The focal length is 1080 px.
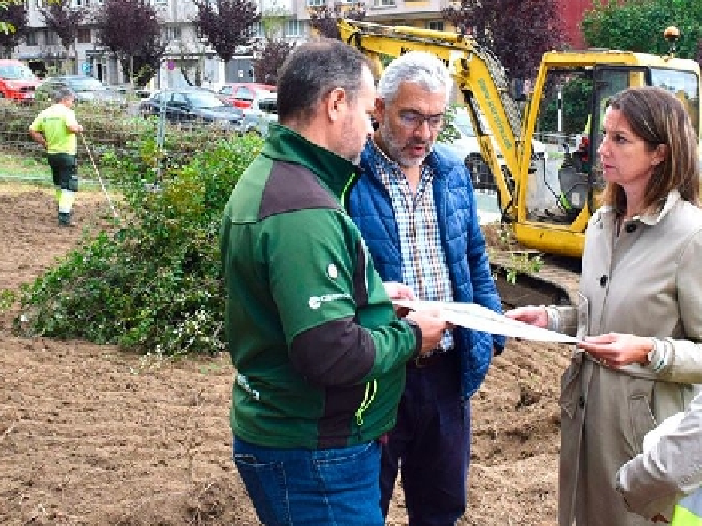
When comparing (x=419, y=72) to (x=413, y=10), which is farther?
(x=413, y=10)

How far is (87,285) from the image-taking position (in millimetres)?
7636

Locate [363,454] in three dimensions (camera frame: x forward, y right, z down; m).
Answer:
(2.66, 0.03, 0.48)

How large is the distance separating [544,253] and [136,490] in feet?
24.3

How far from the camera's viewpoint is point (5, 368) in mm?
6531

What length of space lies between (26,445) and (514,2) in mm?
25635

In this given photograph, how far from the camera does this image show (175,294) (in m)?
7.22

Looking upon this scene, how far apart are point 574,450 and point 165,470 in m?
2.40

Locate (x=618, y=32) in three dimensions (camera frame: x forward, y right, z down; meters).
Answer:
(33.29, 8.18, -7.06)

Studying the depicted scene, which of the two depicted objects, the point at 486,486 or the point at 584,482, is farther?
the point at 486,486

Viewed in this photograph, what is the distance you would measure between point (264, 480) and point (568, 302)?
7084 millimetres

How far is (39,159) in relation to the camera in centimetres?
1627

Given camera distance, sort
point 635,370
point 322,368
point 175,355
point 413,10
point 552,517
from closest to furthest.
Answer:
1. point 322,368
2. point 635,370
3. point 552,517
4. point 175,355
5. point 413,10

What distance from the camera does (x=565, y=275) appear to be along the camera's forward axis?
1053 centimetres

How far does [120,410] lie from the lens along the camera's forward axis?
591 cm

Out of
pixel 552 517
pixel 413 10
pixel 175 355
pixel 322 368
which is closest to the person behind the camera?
pixel 322 368

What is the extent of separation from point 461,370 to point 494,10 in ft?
88.7

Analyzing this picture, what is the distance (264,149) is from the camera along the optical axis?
8.78 ft

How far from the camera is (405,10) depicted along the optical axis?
47.9 meters

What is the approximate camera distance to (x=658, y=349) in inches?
115

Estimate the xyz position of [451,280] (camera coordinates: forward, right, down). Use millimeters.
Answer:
(3458, 323, 56)

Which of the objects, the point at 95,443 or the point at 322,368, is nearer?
the point at 322,368

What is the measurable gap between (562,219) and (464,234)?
8.10 m
